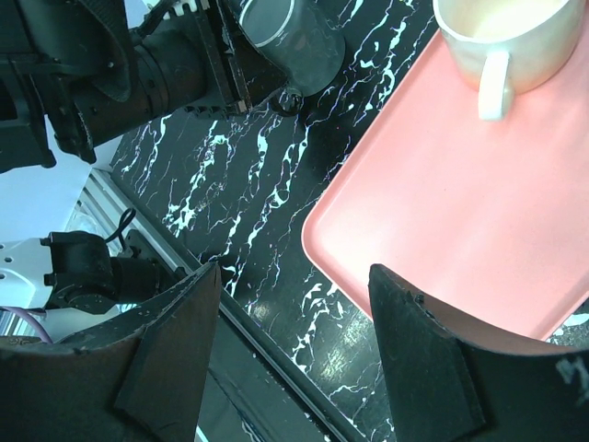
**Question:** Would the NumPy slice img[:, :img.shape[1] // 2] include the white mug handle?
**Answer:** no

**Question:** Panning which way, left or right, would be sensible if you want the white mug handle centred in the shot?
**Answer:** right

